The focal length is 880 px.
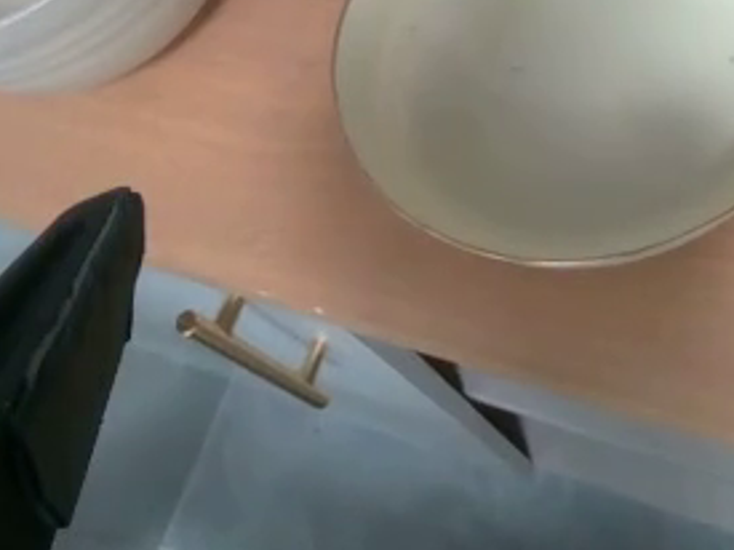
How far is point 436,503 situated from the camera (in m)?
1.011

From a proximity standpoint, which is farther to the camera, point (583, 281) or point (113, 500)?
point (113, 500)

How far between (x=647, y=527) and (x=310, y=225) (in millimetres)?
752

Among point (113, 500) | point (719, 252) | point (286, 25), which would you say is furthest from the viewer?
point (113, 500)

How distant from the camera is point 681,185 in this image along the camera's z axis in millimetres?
252

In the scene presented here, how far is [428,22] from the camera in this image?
0.309 m

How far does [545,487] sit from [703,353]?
774 millimetres

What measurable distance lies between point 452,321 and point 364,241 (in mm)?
42

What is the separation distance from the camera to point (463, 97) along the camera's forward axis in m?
0.291

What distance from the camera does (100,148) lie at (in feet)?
1.096

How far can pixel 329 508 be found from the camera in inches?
41.72

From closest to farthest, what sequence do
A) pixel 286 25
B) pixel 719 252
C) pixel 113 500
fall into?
pixel 719 252 → pixel 286 25 → pixel 113 500

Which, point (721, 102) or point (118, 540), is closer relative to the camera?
point (721, 102)

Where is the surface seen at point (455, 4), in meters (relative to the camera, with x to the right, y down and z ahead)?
(0.032, -0.097, 0.307)

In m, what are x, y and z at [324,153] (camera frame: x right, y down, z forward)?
(-0.014, -0.042, 0.300)

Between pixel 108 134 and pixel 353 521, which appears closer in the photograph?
pixel 108 134

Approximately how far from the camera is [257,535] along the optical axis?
3.563 feet

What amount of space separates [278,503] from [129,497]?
0.587ft

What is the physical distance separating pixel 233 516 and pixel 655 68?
945mm

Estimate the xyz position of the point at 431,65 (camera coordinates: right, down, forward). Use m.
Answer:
(0.023, -0.073, 0.301)

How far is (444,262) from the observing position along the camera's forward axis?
26.7 centimetres

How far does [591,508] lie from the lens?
942 mm

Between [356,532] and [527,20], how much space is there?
0.843 metres
